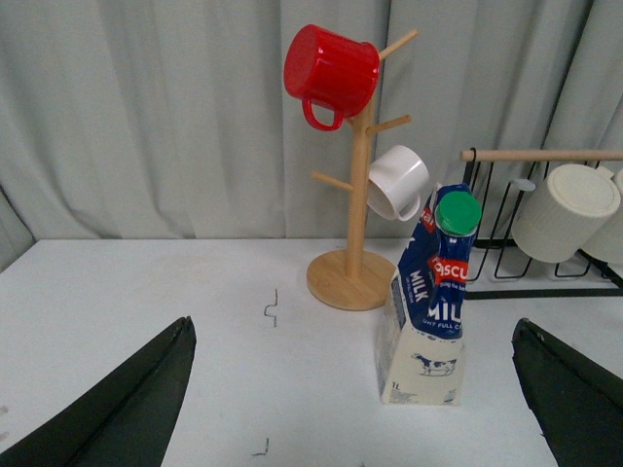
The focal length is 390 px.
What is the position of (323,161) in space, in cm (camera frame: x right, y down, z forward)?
(1.6, -10.5, 52.2)

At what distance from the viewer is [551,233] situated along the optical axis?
17.16 inches

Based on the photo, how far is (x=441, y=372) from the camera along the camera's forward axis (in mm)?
319

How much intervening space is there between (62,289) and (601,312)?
0.696 meters

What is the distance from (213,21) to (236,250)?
30.8 cm

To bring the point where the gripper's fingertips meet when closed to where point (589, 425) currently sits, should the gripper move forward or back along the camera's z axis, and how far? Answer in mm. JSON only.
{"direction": "back", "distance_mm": 26}

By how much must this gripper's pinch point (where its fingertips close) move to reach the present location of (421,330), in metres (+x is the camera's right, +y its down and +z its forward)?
(0.075, 0.048, 0.194)

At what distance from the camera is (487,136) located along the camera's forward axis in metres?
0.518

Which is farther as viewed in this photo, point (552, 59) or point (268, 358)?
point (552, 59)

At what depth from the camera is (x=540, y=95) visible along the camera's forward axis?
0.478m

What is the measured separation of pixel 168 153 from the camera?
0.520 metres

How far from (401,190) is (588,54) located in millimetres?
266

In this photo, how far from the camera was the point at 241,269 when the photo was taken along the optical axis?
55.3 centimetres

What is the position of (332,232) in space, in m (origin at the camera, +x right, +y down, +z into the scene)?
(0.033, -0.012, 0.611)

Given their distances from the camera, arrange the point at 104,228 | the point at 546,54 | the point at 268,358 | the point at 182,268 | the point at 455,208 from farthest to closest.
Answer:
the point at 104,228, the point at 182,268, the point at 546,54, the point at 268,358, the point at 455,208

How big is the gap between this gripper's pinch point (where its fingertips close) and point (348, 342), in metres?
0.348

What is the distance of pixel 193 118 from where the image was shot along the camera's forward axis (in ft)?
1.584

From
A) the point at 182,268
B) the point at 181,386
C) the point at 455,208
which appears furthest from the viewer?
the point at 182,268

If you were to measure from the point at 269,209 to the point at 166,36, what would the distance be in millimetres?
254

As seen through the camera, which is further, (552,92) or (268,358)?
(552,92)

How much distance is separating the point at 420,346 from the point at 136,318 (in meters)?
0.341

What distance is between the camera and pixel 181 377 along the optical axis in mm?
91

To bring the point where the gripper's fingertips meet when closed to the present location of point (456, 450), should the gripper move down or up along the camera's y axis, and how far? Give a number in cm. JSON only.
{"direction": "down", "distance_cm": 16.0}

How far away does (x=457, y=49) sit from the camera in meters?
0.445

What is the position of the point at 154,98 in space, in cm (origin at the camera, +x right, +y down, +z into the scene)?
(-19.4, -17.4, 47.8)

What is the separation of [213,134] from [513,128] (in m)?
0.387

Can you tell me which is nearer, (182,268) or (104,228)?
(182,268)
